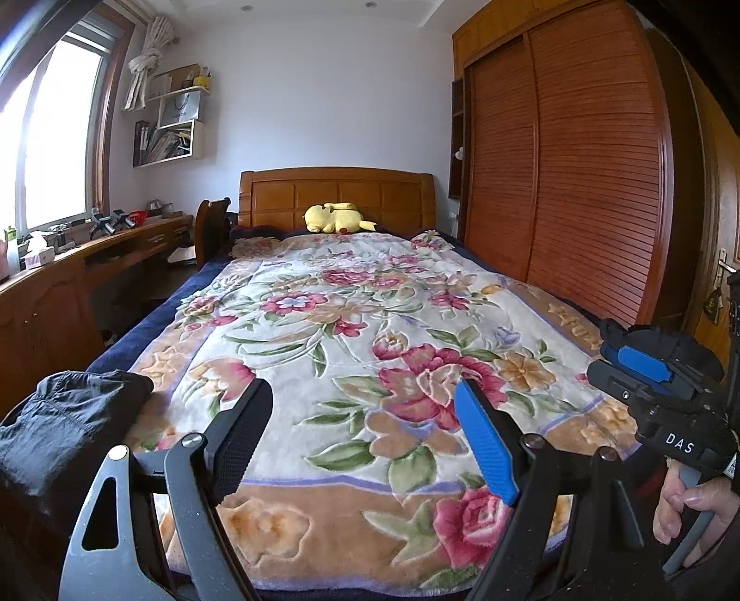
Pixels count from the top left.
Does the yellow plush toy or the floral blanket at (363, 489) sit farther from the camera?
the yellow plush toy
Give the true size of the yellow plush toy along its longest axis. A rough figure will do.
38 cm
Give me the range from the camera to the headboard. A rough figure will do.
201 cm
